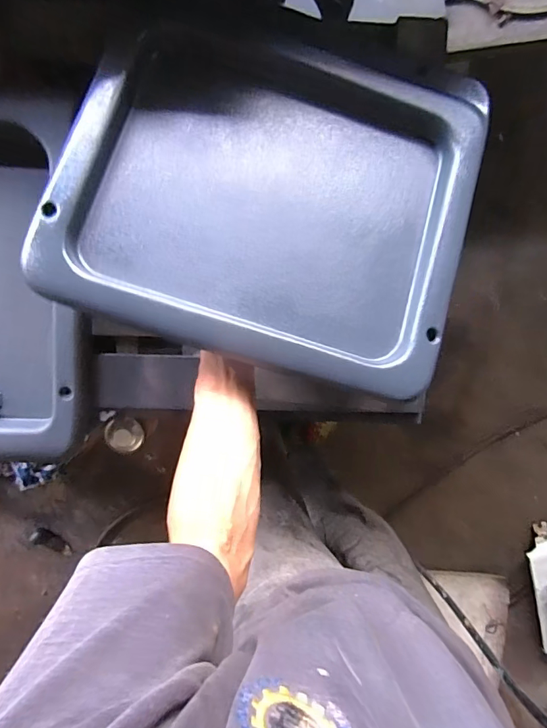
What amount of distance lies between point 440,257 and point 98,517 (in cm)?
116.5

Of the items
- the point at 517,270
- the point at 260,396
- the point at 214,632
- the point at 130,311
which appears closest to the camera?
the point at 214,632

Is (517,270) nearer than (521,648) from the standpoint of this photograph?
Yes

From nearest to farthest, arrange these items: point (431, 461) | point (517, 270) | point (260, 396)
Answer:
1. point (260, 396)
2. point (517, 270)
3. point (431, 461)

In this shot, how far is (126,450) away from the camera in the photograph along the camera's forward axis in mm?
1084

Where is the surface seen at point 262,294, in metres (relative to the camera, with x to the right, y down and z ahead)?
(-0.011, -0.073, 0.426)

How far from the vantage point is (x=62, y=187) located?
0.389 meters

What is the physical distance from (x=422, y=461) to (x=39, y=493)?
1.076 meters

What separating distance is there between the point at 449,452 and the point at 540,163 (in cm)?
77.4

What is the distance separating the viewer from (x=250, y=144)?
0.441 m

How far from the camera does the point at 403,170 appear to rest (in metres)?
0.462

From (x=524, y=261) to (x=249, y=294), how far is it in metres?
0.957

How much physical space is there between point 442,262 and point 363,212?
0.330 feet

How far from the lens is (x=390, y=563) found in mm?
657

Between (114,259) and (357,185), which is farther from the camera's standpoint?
(357,185)

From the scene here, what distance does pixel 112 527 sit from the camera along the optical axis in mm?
1202

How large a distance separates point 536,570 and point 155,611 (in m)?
1.338

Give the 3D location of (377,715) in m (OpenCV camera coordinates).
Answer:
(0.065, 0.219, 0.266)

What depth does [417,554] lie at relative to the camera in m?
1.216

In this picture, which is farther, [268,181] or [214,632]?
[268,181]

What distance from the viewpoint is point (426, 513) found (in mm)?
1211

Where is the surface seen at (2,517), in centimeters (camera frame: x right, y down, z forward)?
(-76.1, 42.9, 119.2)

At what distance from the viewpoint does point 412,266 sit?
0.450 m
